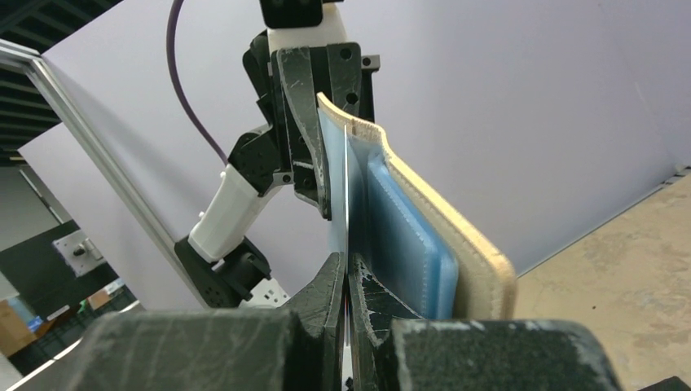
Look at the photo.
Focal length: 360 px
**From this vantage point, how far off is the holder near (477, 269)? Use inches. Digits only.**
2.9

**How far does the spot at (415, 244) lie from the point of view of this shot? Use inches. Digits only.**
3.6

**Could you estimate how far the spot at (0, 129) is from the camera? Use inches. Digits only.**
133.2

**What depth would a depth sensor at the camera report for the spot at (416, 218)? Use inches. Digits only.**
3.8

